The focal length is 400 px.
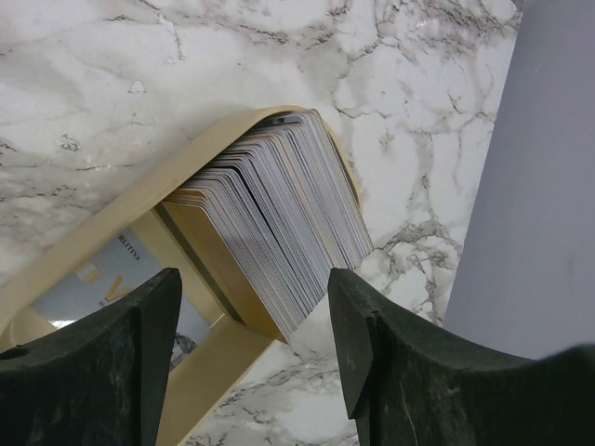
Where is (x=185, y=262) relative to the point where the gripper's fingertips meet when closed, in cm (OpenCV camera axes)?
(-4.4, 0.2, 6.2)

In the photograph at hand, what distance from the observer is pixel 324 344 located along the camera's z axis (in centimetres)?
30.1

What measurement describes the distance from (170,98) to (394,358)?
0.169m

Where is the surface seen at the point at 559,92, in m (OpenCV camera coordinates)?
(0.242, -0.121, 0.385)

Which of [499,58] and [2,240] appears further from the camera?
[499,58]

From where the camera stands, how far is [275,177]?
0.575 feet

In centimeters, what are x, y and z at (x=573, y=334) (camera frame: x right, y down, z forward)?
(23.2, 9.4, 35.0)

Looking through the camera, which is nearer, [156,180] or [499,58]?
[156,180]

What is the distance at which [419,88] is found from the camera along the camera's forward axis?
0.314 metres

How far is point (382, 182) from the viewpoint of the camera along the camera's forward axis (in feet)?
1.008

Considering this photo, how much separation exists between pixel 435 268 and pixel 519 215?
101 millimetres

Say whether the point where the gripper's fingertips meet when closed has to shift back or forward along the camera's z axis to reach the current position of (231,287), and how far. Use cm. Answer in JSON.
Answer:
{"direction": "forward", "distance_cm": 4.9}

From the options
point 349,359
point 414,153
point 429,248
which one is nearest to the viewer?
point 349,359

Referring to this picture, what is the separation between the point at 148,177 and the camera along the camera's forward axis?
7.37 inches

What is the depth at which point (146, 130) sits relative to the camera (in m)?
0.191

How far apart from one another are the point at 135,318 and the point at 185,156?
10.3cm

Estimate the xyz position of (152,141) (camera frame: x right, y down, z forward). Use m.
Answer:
(-0.071, -0.040, 0.195)

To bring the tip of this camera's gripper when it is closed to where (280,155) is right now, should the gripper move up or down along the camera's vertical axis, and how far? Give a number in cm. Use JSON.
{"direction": "up", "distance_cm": 4.9}

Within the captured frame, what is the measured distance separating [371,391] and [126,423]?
0.056 meters

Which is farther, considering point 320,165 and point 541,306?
point 541,306

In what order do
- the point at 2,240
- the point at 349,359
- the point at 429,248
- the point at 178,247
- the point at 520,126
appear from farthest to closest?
the point at 520,126 → the point at 429,248 → the point at 178,247 → the point at 2,240 → the point at 349,359

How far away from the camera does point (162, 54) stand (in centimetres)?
19.0

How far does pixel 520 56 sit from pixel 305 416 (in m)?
0.392

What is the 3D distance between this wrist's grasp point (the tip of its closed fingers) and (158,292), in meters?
0.042

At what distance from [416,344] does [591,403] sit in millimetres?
44

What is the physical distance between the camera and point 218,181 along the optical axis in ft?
0.529

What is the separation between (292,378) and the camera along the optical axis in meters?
0.286
